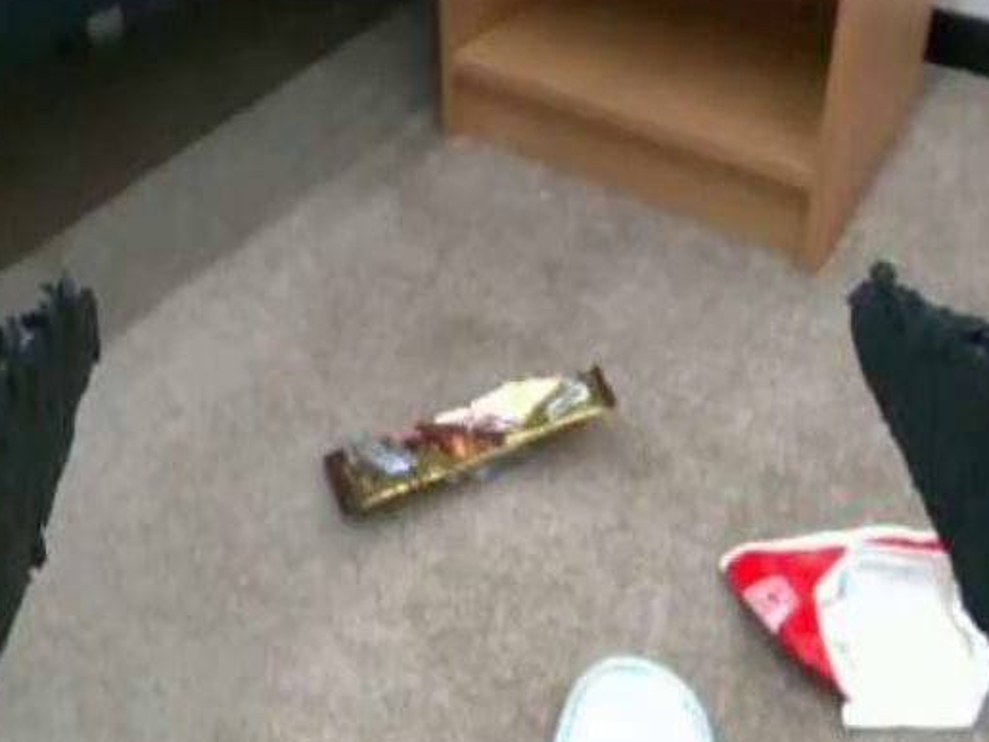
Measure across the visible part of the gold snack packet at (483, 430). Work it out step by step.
Real size ≈ 19.6 cm
Edges: (332, 487), (607, 385)
Apparent size = √((607 − 332)² + (487 − 385)²) = 293 px
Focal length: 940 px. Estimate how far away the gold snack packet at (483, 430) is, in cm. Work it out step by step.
Depth = focal length × real size / apparent size = 940 × 19.6 / 293 = 62.9 cm
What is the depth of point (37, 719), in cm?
54.7
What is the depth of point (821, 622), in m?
0.508
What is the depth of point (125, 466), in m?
0.684
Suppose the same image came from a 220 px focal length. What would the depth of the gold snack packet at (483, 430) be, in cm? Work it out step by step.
Depth = focal length × real size / apparent size = 220 × 19.6 / 293 = 14.7 cm
